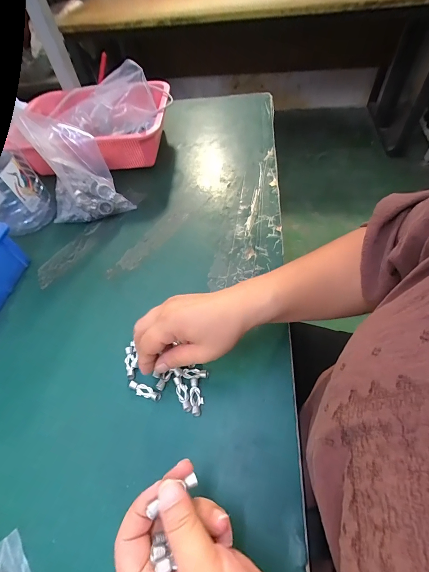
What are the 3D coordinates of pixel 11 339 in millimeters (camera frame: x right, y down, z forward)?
(-269, 71, 379)

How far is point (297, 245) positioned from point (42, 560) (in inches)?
53.38

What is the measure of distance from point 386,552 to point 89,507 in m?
0.24

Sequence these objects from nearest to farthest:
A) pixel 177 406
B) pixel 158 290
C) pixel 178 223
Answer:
pixel 177 406, pixel 158 290, pixel 178 223

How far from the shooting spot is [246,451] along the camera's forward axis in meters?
0.27

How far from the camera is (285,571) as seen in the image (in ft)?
0.73

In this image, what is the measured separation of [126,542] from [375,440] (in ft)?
0.55

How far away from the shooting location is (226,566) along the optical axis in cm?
16.6

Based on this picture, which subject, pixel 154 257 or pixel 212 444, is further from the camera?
pixel 154 257

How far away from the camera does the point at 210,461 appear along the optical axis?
0.27 m

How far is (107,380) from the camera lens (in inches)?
13.04

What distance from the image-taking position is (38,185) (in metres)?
0.48

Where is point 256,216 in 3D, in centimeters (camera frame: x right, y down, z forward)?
(6.6, -11.0, 45.6)

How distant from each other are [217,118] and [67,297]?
500 mm

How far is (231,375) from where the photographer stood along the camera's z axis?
0.32 metres

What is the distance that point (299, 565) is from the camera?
226 millimetres

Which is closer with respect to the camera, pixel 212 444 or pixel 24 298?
pixel 212 444

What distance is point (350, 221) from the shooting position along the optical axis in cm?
155.5

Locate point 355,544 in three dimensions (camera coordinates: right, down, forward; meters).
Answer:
(0.082, 0.150, 0.166)

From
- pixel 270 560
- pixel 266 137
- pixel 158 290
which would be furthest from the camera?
pixel 266 137

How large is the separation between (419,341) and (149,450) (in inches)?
10.04

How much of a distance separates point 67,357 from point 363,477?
330mm
